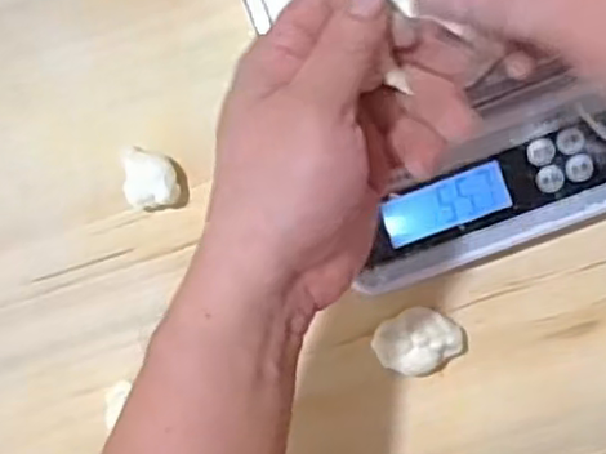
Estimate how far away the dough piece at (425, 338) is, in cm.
46.3
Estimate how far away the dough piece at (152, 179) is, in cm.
47.7
